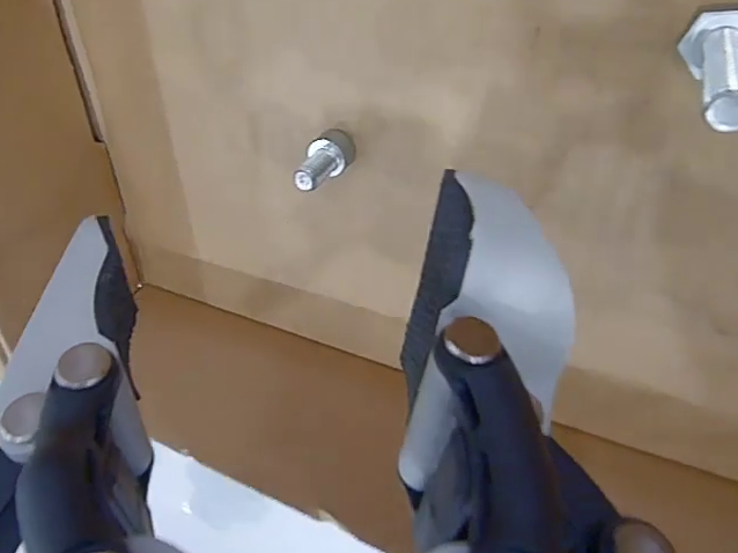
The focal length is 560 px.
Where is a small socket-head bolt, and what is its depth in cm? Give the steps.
Location: (323, 160)
Endpoints: (296, 188), (349, 135)
Span in pixels = √((349 - 296)² + (188 - 135)²) = 75 px
Real span ≈ 2.1 cm
Distance from the camera = focal length × real span / span in pixels = 560 × 2.1 / 75 = 15.7 cm
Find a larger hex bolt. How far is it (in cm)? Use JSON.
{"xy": [728, 79], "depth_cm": 8.4}
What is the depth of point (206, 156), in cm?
19.6
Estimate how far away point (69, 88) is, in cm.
19.7
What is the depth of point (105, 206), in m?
0.223
